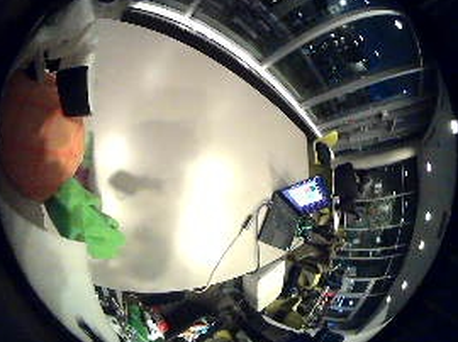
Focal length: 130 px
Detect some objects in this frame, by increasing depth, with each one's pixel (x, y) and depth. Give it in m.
- laptop: [309, 195]; 0.564 m
- yellow chair: [331, 137]; 1.773 m

